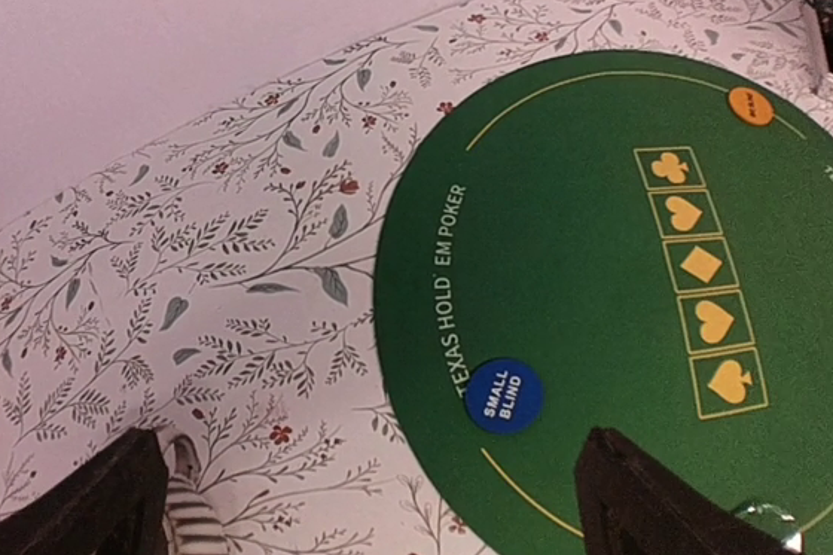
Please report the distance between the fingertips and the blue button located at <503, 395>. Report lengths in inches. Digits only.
9

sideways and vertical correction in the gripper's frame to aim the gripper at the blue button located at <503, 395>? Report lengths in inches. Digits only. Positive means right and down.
[3, 6]

